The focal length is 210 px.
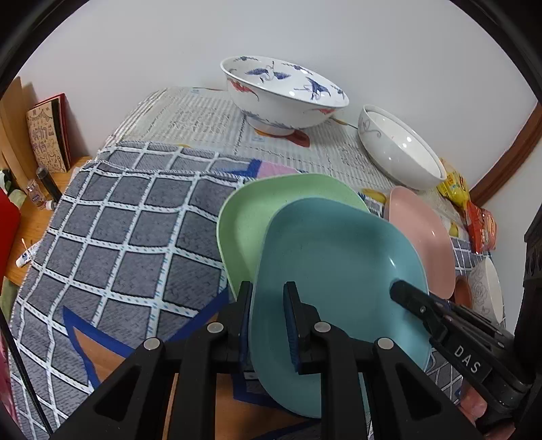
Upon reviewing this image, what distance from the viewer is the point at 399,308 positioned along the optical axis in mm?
138

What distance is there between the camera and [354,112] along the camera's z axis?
0.344m

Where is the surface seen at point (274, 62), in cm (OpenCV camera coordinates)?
(1.1, -28.9, 25.8)

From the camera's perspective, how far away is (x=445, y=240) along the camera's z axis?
0.226 metres

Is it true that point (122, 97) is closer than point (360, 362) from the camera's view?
No

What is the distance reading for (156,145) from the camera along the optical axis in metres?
0.198

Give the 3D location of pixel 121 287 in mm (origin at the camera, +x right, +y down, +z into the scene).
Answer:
(-99, 35, 114)

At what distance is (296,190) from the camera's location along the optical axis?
0.179 metres

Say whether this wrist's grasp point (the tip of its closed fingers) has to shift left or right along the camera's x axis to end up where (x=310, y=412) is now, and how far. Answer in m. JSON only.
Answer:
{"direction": "right", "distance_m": 0.024}

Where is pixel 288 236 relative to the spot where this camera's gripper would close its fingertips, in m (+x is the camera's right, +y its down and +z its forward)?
(0.015, -0.034, 0.017)

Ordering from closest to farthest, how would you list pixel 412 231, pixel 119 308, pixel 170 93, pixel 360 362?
pixel 360 362, pixel 119 308, pixel 412 231, pixel 170 93

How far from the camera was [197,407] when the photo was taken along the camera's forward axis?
0.129ft

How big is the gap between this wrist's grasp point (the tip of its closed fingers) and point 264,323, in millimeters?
22

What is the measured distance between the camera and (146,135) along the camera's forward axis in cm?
20.6

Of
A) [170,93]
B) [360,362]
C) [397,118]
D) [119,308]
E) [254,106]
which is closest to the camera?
[360,362]

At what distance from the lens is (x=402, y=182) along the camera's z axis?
27.7cm

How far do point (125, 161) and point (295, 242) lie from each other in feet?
0.642

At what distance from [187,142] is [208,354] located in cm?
22.6

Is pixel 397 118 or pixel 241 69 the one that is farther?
pixel 397 118

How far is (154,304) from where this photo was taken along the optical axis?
0.366ft

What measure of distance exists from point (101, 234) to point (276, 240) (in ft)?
0.475

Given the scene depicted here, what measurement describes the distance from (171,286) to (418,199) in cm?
31.2

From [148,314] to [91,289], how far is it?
0.053 meters

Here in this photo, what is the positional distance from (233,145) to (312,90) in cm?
18.0

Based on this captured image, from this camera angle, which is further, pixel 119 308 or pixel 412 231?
pixel 412 231

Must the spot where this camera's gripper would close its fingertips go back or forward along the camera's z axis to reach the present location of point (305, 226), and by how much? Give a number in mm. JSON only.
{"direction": "forward", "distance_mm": 23}

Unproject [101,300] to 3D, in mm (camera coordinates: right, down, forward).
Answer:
(-113, 44, 103)
